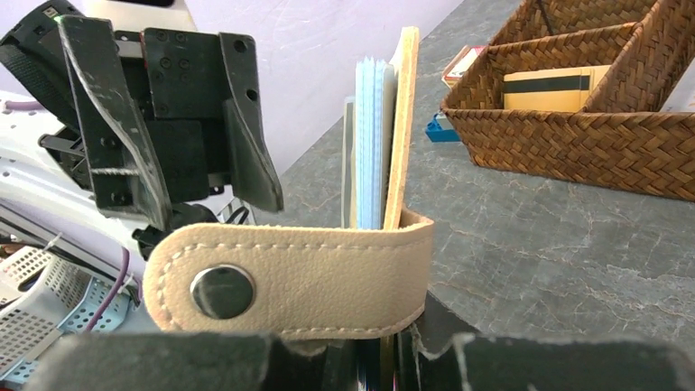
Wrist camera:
Is the basket near (679, 155) on the left or right of the gripper as seen in the photo? Answer: My answer: right.
How far should the end effector advance along its axis to be level with the basket near (679, 155)? Answer: About 9.8 centimetres along the axis.
How far is the beige cover near (341, 277) from me, looking through this camera? Answer: The depth is 7.0 centimetres.
